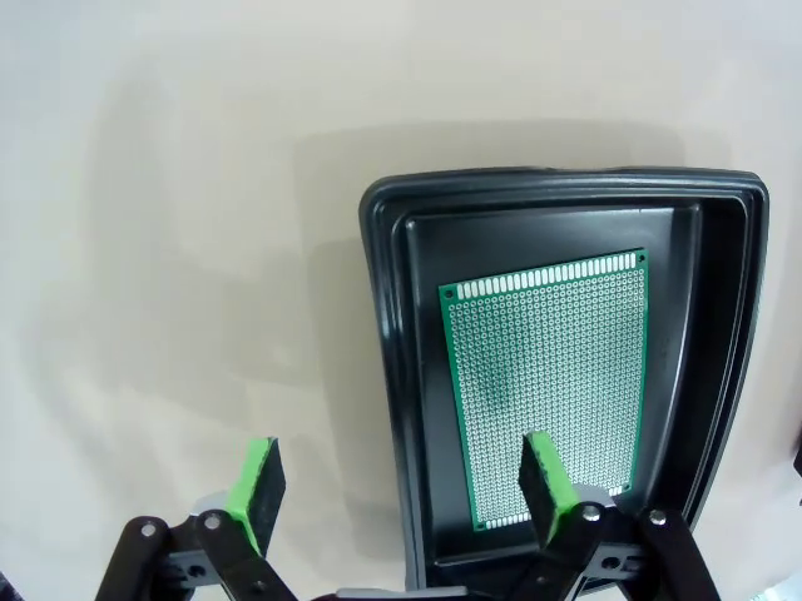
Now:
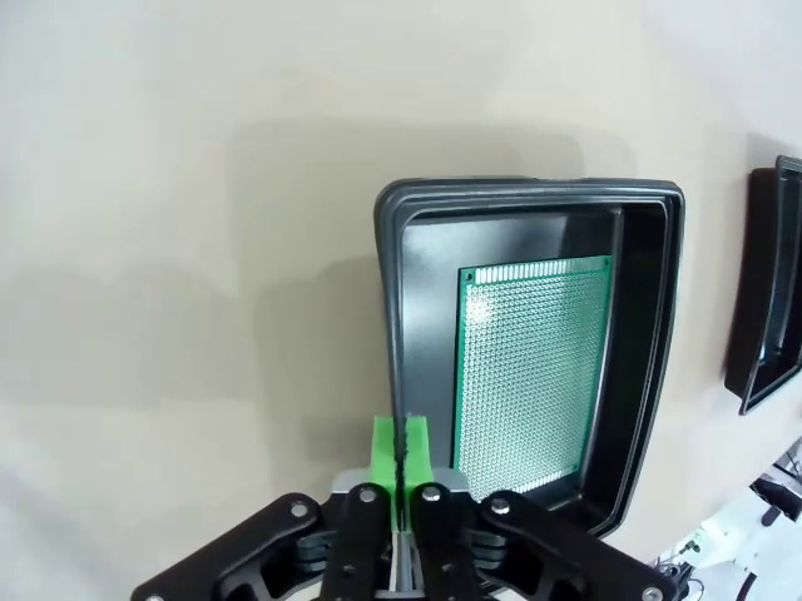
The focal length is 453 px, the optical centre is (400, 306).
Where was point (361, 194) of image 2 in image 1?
[323, 238]
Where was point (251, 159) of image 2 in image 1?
[206, 200]
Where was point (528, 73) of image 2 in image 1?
[542, 83]
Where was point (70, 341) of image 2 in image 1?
[66, 357]
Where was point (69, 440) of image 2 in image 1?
[70, 438]
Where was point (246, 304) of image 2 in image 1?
[209, 344]
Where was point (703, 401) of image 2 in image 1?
[766, 480]
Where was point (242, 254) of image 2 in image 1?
[203, 296]
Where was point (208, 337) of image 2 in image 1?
[177, 370]
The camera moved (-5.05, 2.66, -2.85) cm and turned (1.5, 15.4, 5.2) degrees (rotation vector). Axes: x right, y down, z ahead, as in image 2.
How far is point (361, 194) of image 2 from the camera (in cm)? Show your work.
Same point in image 1: (323, 238)
Lens distortion: small
Corrected for the turn = (323, 238) rotated by (-1.5, -15.4, -5.2) degrees = (183, 258)
Disparity in x = 183 - 361 = -178 px
Pixels from centre = 183 - 400 = -217 px
Depth = (focal length * move right - pixels from centre * move ahead) / disparity = (453 * (-5.05) - (-217) * (-2.85)) / (-178) = (-2287.65 - 618.45) / (-178) = -2906.1 / (-178) = 16.3 cm
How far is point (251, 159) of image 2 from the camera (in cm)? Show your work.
Same point in image 1: (206, 200)
Lens distortion: too large to triangulate
Depth ~ 14.6 cm
